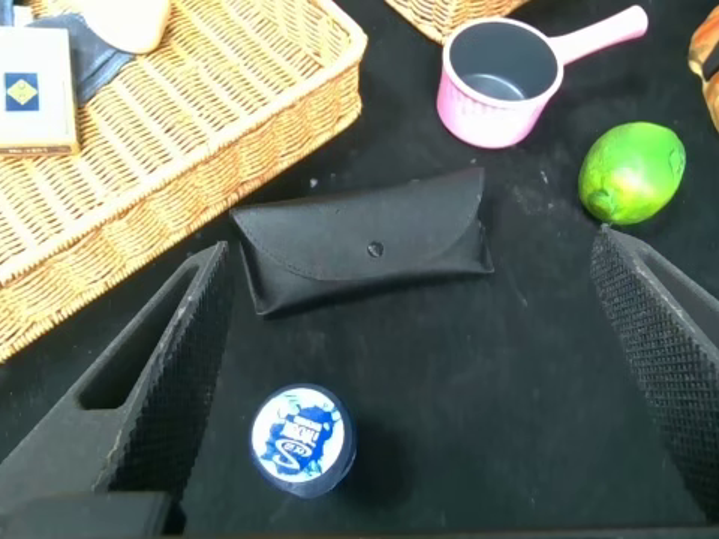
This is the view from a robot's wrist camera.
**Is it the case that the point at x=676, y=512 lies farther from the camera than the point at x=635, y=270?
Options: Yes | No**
Yes

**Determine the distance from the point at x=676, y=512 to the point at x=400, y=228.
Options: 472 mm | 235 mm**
235 mm

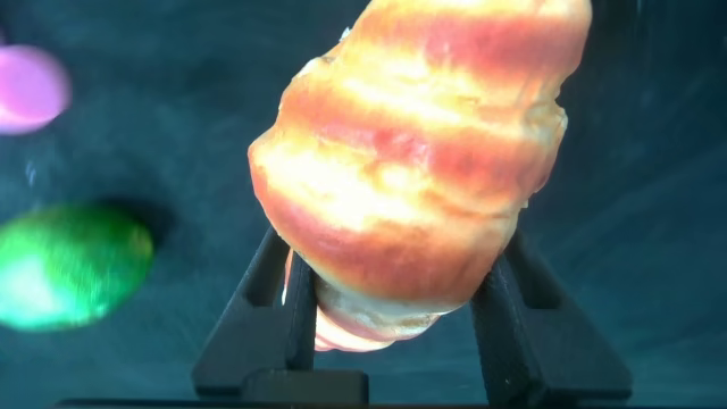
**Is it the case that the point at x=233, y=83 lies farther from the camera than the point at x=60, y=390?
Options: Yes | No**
No

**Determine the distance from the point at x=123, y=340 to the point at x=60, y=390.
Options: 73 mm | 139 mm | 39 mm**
139 mm

